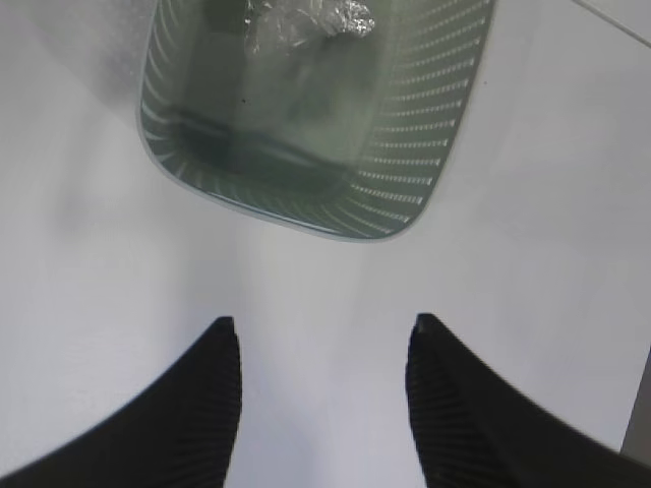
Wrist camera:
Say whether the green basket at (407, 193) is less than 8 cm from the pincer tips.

no

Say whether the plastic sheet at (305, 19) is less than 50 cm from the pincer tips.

yes

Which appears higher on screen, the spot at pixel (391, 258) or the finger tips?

the spot at pixel (391, 258)

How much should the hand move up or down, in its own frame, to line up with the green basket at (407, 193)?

2.4 cm down

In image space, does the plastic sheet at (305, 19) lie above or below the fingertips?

above

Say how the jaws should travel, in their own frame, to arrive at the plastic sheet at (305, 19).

0.6 cm to the left, then 6.1 cm up, then 21.3 cm forward

